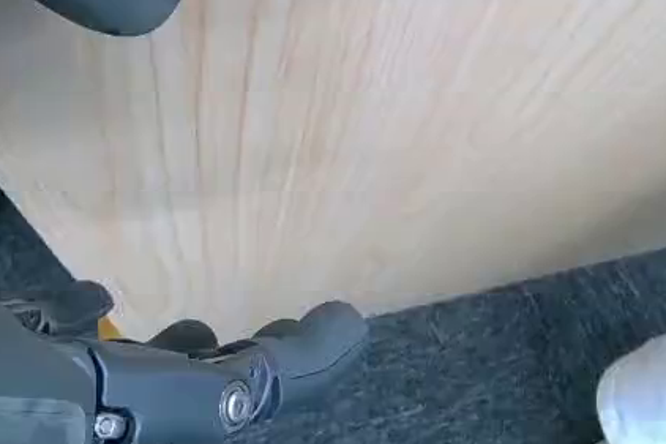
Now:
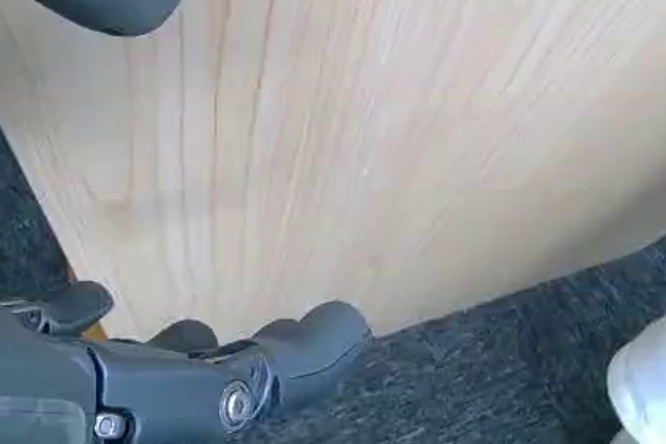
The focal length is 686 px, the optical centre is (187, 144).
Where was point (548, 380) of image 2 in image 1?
[553, 369]
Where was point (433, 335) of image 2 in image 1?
[440, 317]
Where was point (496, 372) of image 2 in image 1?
[500, 358]
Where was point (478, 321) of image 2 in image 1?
[489, 306]
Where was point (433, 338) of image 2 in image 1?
[440, 320]
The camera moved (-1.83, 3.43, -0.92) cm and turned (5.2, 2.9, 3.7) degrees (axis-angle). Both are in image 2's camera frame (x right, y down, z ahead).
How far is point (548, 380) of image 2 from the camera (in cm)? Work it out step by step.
In image 1: (553, 369)
Lens distortion: small
With the camera's turn undone = (553, 369) rotated by (-5.2, -2.9, -3.7) degrees = (536, 410)
Shift in y = 410 - 380 = 30 px
Pixels from centre = 410 - 144 = 266 px
Depth = (focal length × move down - pixels from centre × move ahead) / shift = (686 × 3.43 - 266 × (-0.92)) / 30 = (2352.98 - (-244.72)) / 30 = 2597.7 / 30 = 86.6 cm
